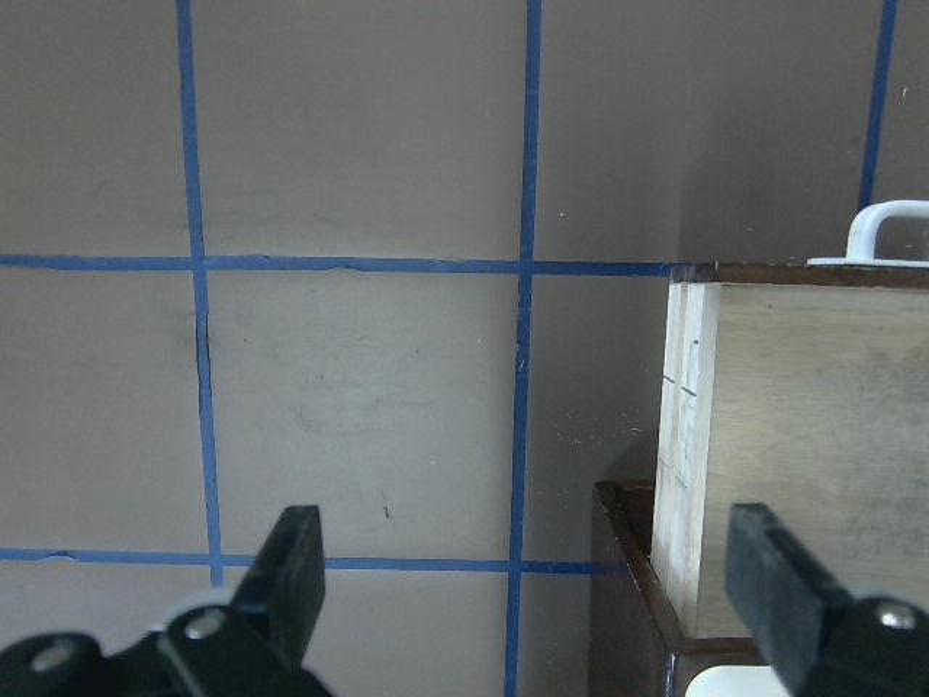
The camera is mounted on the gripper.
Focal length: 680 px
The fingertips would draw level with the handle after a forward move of 0.29 m.
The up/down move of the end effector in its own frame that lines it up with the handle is 0.05 m up.
